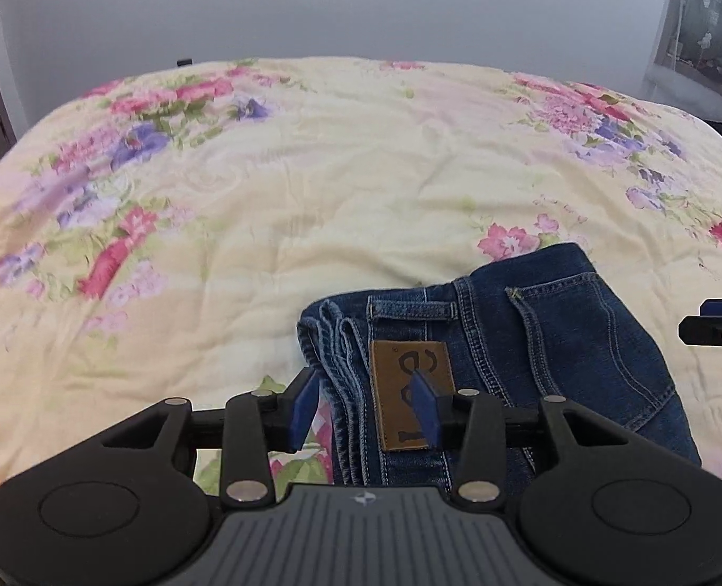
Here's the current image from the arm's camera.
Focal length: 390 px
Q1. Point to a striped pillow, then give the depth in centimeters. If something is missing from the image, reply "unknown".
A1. unknown

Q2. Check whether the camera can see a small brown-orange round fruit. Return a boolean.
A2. False

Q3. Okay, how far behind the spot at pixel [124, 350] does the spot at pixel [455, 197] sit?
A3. 15.0 centimeters

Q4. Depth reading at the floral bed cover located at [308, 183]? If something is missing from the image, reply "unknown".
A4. 40.7 centimeters

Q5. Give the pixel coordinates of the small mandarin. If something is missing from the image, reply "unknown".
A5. unknown

